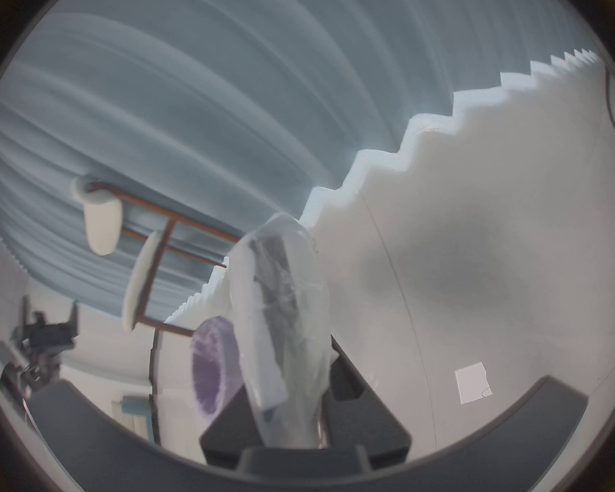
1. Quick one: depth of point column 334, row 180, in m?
0.494
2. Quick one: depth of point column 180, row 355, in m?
1.219
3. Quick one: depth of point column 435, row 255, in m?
0.303
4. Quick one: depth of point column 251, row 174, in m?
0.459
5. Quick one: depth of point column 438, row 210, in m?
0.322
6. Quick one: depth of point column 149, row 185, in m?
0.415
